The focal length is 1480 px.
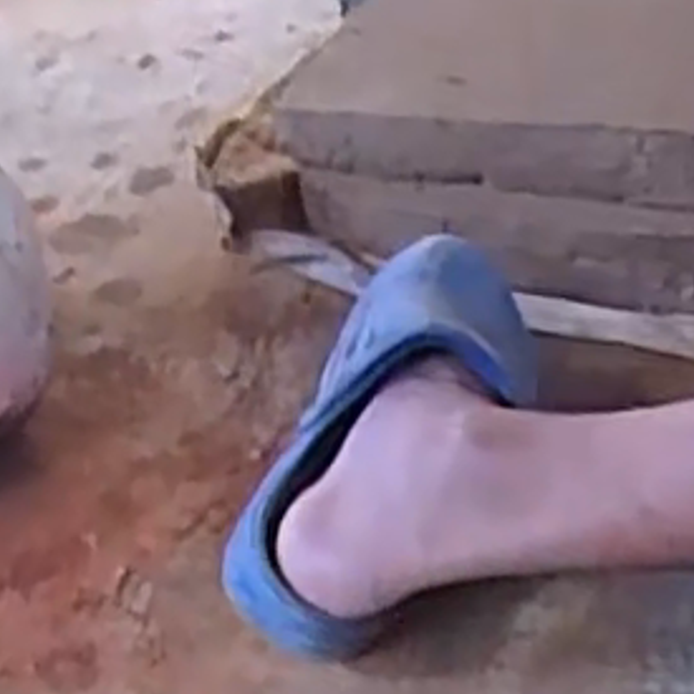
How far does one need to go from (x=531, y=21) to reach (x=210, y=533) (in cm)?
41.4

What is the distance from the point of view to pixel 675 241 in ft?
2.79

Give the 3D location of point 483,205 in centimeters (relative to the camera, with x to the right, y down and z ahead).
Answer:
(8.0, -8.3, 88.7)

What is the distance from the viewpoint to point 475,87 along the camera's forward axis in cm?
88.8

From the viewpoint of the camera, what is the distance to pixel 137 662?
669 millimetres

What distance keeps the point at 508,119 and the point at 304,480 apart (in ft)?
0.98

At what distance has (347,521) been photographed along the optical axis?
62.1cm

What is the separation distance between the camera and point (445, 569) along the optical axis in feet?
2.00

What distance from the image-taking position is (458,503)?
601 millimetres

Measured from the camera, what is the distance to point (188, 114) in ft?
3.79

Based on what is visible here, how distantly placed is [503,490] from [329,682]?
0.13 metres

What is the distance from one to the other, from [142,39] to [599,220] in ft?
1.82

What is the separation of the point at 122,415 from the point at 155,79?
47.6cm

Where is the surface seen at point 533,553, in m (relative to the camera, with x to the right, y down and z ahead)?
(0.077, 0.085, 0.605)

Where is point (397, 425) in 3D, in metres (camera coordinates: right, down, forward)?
(0.022, 0.034, 0.645)

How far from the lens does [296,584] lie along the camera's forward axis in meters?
0.64

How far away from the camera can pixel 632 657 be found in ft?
2.19

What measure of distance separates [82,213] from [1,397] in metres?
0.33
